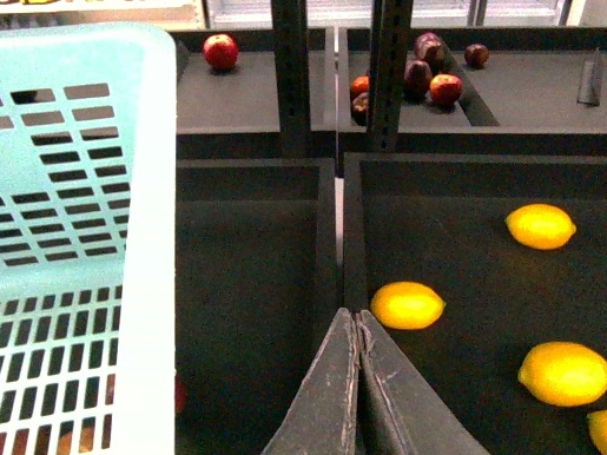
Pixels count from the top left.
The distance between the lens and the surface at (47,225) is 14.4 in.
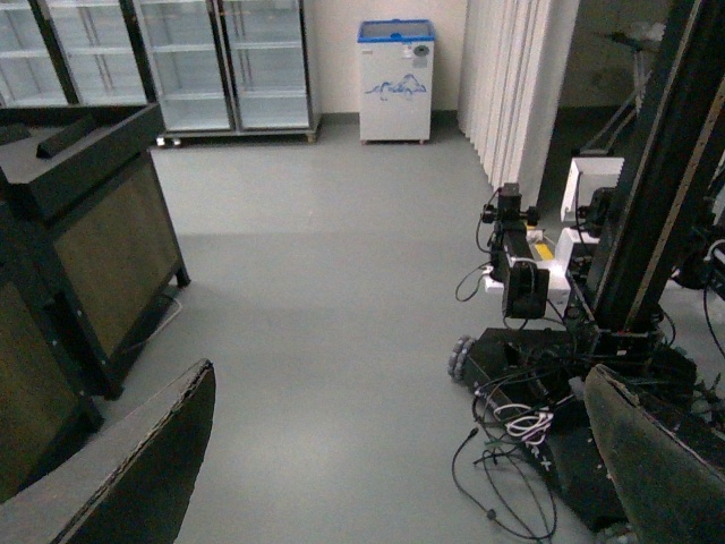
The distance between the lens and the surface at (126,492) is 2.7 in.
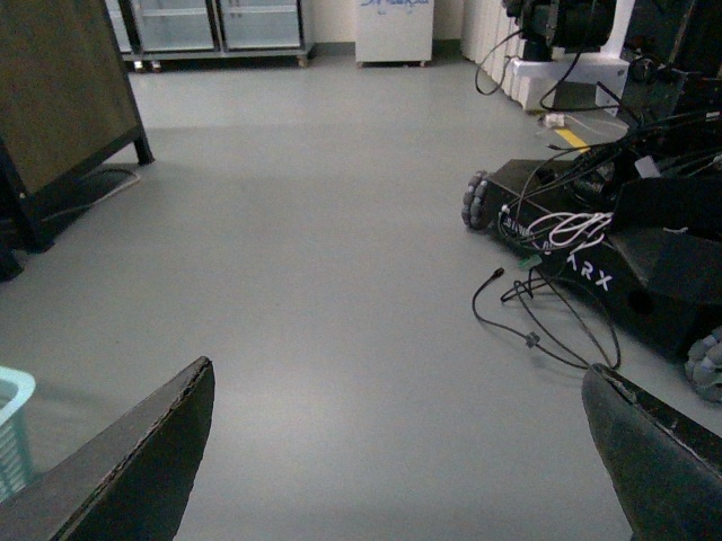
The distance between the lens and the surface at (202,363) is 3.8 in.
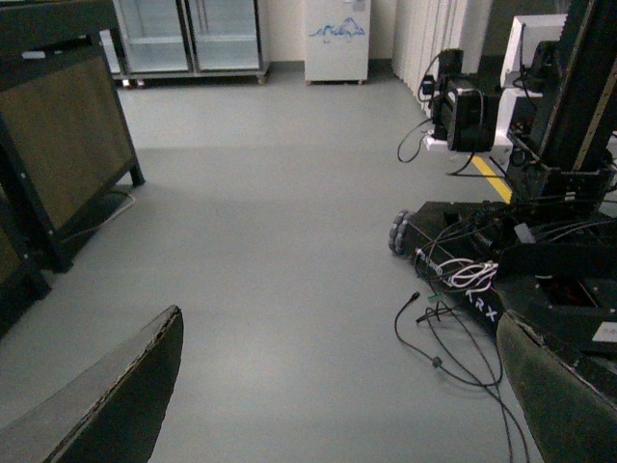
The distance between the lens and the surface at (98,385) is 2.8 in.
